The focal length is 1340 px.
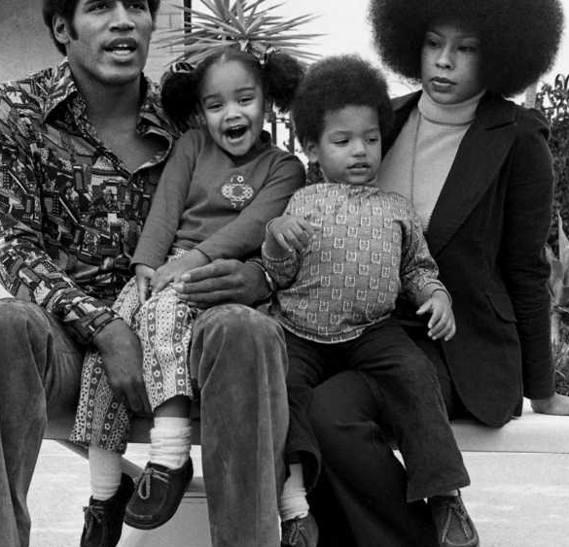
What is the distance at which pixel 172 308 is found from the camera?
3279 millimetres

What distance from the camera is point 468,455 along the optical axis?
6171 mm

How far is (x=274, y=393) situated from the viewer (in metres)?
3.10

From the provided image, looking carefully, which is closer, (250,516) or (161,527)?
(250,516)

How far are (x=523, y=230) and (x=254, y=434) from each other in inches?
40.7

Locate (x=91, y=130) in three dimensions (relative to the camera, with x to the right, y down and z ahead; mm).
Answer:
(-553, -410, 3841)

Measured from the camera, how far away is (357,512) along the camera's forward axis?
10.7 ft

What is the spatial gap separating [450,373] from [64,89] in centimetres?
136

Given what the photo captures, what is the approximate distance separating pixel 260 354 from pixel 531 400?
1.04m

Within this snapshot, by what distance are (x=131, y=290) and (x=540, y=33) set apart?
4.37 ft

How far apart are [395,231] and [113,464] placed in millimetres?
954

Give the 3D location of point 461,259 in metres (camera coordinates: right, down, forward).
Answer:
(0.48, -0.04, 3.60)

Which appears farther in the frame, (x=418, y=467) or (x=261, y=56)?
(x=261, y=56)

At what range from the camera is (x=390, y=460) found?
3.28 m

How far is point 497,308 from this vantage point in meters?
3.58

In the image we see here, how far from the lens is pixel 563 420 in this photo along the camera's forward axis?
3604mm

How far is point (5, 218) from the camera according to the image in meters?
3.64

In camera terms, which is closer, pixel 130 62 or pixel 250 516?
pixel 250 516

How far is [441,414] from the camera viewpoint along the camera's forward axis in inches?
128

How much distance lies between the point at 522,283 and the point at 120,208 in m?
1.15

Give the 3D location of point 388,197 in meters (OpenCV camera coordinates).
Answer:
(0.28, -0.20, 3.55)
